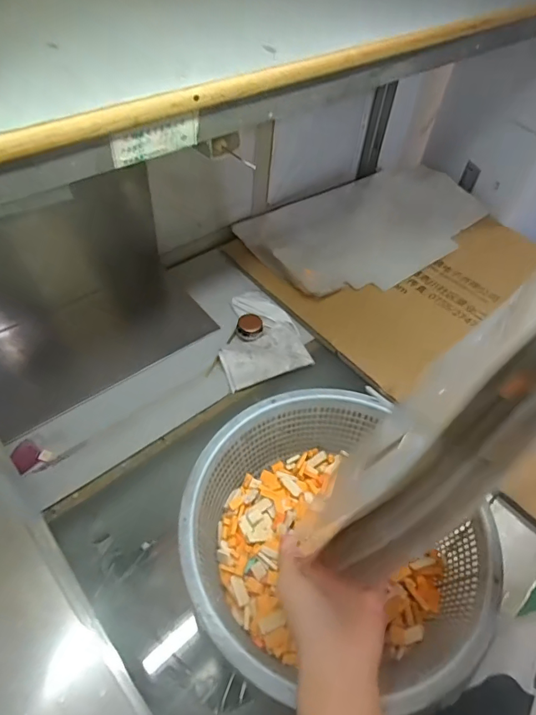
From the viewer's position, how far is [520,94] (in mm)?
700

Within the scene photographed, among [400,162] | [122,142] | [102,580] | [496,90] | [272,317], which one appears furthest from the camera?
[400,162]

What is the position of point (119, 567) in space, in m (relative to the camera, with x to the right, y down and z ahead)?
(-0.148, 0.210, 0.440)

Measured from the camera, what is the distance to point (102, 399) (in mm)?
540

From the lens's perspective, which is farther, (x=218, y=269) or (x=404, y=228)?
(x=404, y=228)

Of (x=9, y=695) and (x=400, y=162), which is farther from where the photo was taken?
(x=400, y=162)

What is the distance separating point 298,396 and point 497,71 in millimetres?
624

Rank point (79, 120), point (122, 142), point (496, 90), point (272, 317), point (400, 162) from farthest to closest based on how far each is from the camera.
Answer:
point (400, 162), point (496, 90), point (272, 317), point (122, 142), point (79, 120)

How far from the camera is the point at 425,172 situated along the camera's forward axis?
0.877 metres

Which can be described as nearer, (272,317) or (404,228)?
(272,317)

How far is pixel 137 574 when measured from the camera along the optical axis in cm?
43.8

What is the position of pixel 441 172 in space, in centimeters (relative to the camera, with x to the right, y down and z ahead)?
(34.5, -36.8, 87.5)

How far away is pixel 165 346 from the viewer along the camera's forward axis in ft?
2.353

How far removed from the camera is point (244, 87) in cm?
29.0

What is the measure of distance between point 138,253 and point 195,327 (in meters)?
0.146

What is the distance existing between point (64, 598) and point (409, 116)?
3.447 ft

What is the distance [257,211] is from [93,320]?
0.344 meters

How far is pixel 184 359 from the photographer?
591mm

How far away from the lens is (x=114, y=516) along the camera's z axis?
0.474 m

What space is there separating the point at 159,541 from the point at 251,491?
0.111 m

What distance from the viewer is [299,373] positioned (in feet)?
1.968

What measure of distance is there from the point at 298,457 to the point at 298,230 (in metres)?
0.413

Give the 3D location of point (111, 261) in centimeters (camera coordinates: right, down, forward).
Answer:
(-24.6, -15.0, 69.1)
